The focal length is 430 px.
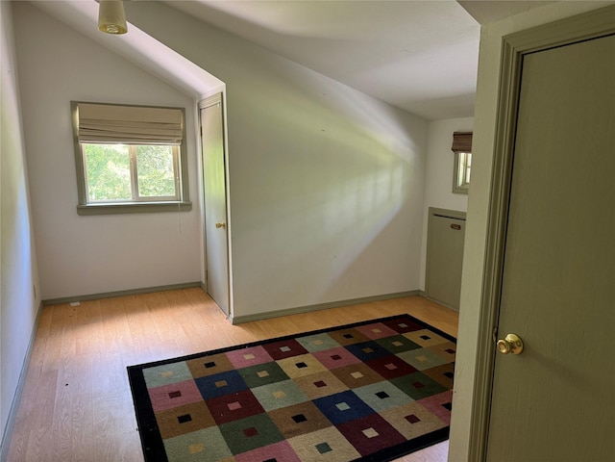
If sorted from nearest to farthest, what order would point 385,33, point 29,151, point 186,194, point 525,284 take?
1. point 525,284
2. point 385,33
3. point 29,151
4. point 186,194

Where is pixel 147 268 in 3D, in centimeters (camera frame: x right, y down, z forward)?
(-168, 39, 450)

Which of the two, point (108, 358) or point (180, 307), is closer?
point (108, 358)

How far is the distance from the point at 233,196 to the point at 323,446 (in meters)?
2.05

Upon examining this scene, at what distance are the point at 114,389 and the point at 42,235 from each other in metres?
2.06

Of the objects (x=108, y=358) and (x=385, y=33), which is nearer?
(x=385, y=33)

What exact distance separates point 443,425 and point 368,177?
2.34 meters

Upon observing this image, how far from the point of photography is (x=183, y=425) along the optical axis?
2.34 metres

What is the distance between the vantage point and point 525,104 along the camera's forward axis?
4.20 ft

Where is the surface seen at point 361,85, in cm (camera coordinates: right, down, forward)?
(47, -126, 370)

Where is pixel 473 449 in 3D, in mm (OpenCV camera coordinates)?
(615, 812, 1588)

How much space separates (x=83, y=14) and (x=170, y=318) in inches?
102

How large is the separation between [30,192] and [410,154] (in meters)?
3.58

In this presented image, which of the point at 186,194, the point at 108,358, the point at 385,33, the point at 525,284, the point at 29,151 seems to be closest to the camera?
the point at 525,284

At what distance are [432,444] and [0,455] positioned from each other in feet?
6.92

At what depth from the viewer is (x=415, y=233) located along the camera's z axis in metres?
4.46

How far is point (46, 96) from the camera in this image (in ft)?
12.6

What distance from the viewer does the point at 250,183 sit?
3576 millimetres

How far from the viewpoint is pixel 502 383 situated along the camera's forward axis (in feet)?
4.76

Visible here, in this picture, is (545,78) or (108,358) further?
(108,358)

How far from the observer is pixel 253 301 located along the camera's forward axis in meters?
3.78

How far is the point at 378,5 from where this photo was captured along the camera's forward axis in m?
2.25

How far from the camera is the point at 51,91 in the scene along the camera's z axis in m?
3.85
